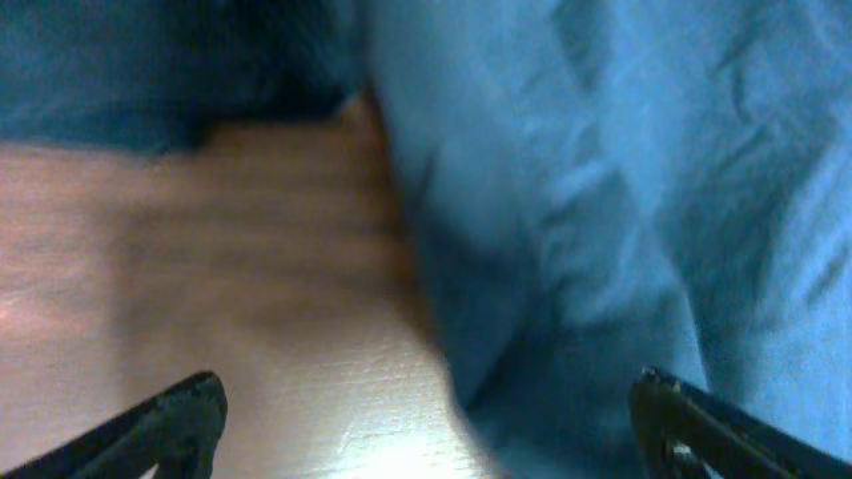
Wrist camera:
Input: Which vertical adjustment, up or down in the camera picture, aims the jaws straight at the blue cloth at (619, 128)? Tell me briefly.
Output: Up.
Input: How far is the blue cloth at (619, 128) laterally from where the fingertips are in inches? Tell me briefly.
Output: 3.1 inches to the right, roughly.
Input: Given the gripper's current pointing direction, how far ahead of the fingertips is the blue cloth at (619, 128) in inches? Tell me briefly.
Output: 4.4 inches.
